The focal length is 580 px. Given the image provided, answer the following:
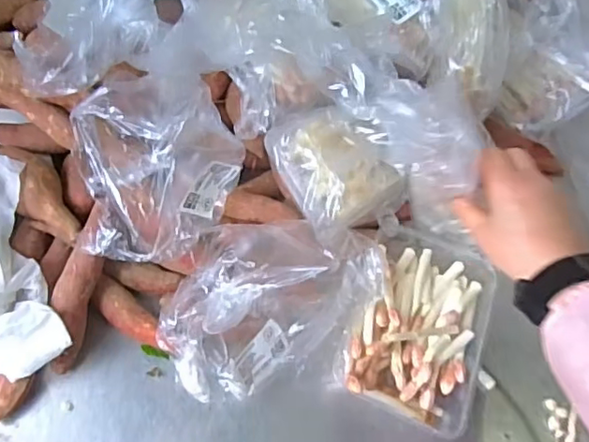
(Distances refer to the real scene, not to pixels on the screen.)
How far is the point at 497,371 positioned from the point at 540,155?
9.43 inches

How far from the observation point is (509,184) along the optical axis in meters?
0.499

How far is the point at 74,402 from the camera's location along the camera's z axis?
529mm

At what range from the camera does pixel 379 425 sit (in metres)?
0.567

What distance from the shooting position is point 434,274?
0.608m

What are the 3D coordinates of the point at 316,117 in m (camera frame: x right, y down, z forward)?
(0.017, -0.099, 0.555)

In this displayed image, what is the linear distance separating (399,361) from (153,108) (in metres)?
0.322

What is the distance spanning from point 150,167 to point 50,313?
164 mm

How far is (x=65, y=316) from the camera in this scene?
19.93 inches

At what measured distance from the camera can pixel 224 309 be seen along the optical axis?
494mm

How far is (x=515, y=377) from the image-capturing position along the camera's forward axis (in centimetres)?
60.4

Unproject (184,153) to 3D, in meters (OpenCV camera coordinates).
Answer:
(-0.109, -0.066, 0.552)

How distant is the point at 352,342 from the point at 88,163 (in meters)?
0.291

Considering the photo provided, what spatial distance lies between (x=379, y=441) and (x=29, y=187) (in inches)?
15.42

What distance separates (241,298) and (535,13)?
0.461 metres

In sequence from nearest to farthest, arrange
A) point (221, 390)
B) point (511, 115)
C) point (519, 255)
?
point (519, 255) → point (221, 390) → point (511, 115)

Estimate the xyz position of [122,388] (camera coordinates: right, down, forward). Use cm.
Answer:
(-16.4, 15.5, 54.6)

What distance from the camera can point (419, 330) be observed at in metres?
0.583

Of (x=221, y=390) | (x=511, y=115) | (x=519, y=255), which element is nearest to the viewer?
(x=519, y=255)

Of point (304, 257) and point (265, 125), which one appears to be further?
point (265, 125)

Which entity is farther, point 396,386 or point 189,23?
point 396,386

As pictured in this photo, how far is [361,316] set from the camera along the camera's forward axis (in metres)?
0.573
